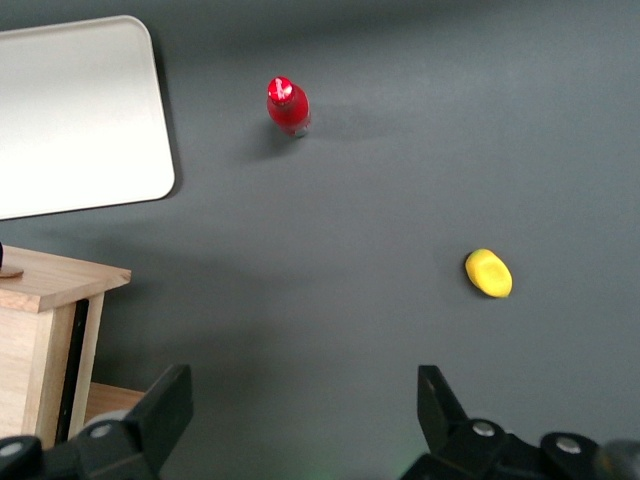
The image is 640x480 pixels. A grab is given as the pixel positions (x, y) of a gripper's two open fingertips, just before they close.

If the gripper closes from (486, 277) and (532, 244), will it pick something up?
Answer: No

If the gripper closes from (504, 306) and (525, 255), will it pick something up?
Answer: No

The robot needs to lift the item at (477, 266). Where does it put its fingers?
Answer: [[467, 287], [502, 258]]

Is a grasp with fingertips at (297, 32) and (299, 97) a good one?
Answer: No

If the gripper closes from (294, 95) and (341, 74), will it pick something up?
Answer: No

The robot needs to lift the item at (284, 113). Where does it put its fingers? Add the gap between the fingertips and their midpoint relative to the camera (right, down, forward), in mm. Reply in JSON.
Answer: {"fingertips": [[262, 111], [310, 92]], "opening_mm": 59, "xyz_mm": [-44, -159, 440]}

